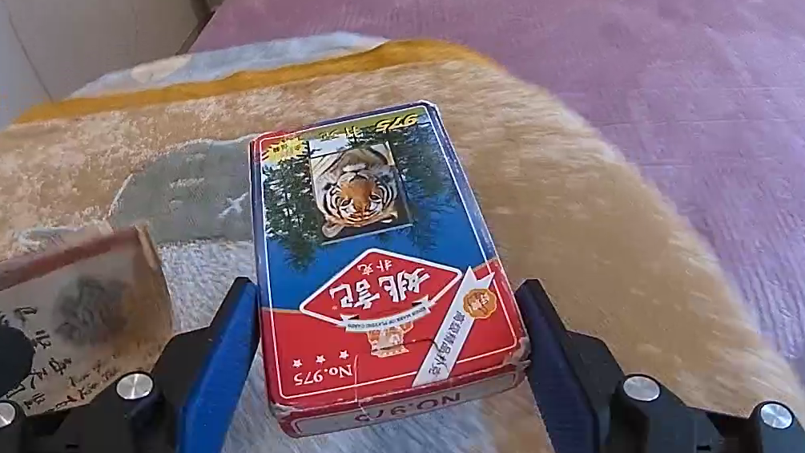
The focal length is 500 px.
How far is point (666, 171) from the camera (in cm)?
44.3
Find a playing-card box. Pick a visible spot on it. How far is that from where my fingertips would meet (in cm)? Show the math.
Where the fingertips would meet: pixel (395, 306), depth ≈ 12.9 cm
Playing-card box: pixel (377, 260), depth ≈ 11.8 cm
Ahead = object depth - fingertip depth = 11.8 - 12.9 = -1.1 cm
Right of the fingertips ≈ -0.4 cm
Down from the fingertips ≈ -1.5 cm
Distance = √(ahead² + right² + down²) = √((-1.1)² + (-0.4)² + (-1.5)²) = 1.9 cm
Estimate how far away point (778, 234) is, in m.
0.362
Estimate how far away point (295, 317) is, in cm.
11.0
